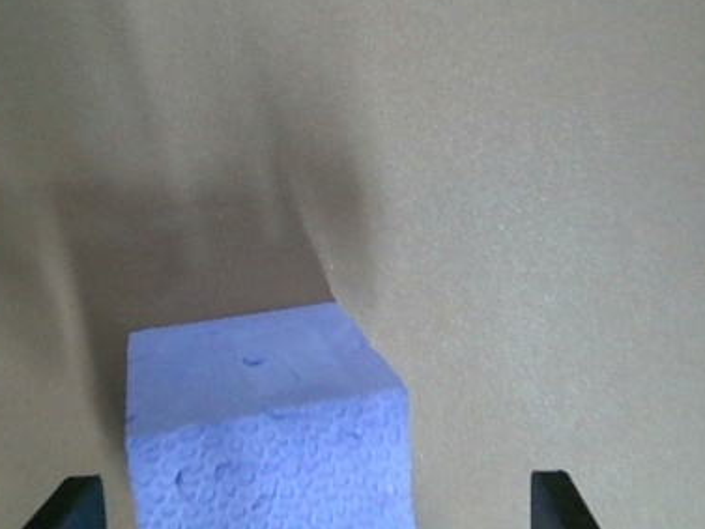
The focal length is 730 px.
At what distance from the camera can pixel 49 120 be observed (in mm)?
193

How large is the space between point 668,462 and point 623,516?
0.02 meters

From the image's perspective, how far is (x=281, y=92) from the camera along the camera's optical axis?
0.20 m

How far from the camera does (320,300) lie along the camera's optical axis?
0.21 m

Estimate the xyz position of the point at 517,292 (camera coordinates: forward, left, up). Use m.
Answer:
(0.220, -0.050, -0.008)

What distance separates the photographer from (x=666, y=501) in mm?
246

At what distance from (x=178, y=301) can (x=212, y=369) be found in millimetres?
40

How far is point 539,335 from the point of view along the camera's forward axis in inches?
8.85

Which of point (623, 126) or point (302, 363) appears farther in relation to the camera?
point (623, 126)

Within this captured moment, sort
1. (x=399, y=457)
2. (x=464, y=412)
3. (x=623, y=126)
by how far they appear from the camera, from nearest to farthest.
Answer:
(x=399, y=457), (x=623, y=126), (x=464, y=412)

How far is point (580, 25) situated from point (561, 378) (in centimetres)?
10.8

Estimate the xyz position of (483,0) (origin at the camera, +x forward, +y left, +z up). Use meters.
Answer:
(0.195, -0.036, 0.073)

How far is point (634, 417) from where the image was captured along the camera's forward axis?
236 mm

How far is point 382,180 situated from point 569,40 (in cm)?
6.6

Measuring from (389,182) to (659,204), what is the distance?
0.08 meters

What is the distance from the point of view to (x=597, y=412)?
23.4cm

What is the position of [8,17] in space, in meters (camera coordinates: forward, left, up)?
(0.185, 0.090, 0.064)

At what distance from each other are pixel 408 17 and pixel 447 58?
0.02 metres

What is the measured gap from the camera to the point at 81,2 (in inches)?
7.31

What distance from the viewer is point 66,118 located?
19.4cm

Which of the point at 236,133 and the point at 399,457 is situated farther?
the point at 236,133

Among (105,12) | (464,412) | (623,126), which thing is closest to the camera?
(105,12)

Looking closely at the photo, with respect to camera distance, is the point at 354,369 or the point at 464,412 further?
the point at 464,412
